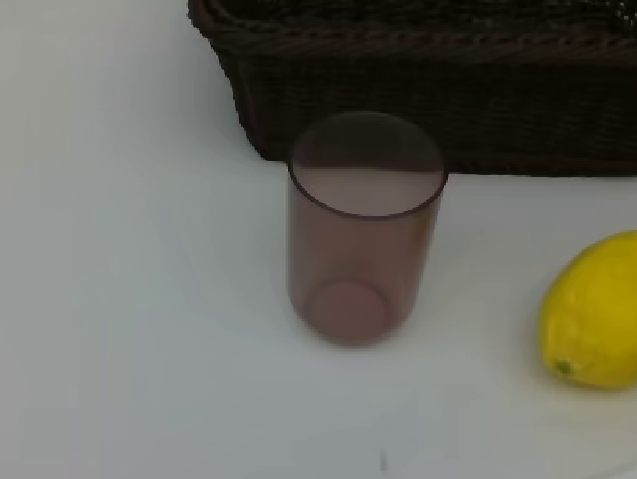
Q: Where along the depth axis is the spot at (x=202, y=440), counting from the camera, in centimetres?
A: Approximately 41.4 centimetres.
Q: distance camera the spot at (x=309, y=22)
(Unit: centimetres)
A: It's 62.8 centimetres away.
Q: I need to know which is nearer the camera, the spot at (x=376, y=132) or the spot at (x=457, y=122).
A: It's the spot at (x=376, y=132).
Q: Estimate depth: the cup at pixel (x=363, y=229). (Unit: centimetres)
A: 38.4 centimetres or so.
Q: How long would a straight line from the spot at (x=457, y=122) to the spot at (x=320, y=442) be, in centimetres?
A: It's about 18.9 centimetres.
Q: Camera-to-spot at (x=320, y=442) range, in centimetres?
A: Looks like 41.7 centimetres.
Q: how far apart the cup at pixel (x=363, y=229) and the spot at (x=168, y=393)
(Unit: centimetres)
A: About 12.4 centimetres apart.
